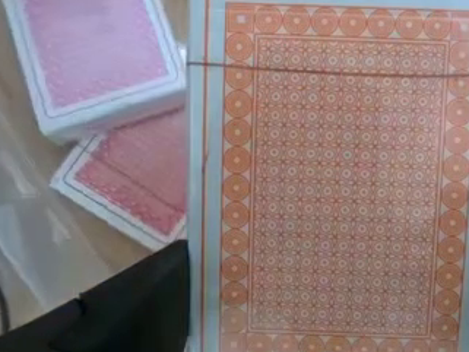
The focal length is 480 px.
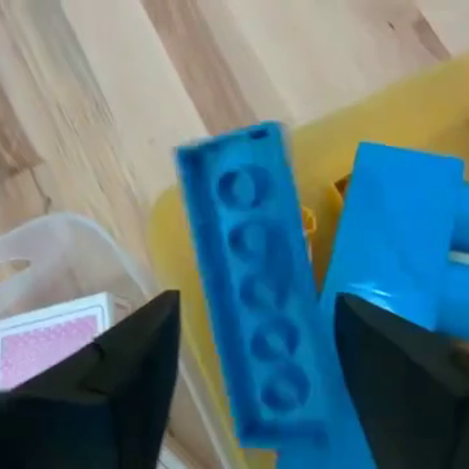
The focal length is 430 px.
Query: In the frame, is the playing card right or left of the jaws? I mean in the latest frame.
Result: left
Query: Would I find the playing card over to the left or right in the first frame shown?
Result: right
